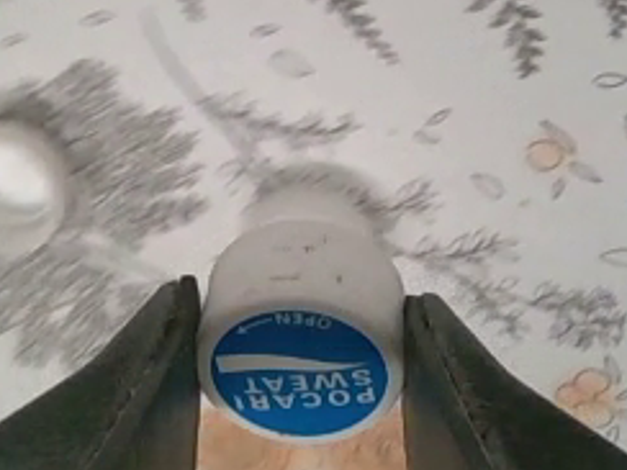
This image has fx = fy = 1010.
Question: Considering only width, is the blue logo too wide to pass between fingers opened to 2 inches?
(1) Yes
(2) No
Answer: (2) No

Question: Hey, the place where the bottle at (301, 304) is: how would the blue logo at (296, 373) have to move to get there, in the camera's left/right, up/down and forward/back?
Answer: right 0.0 inches / up 0.4 inches / back 0.2 inches

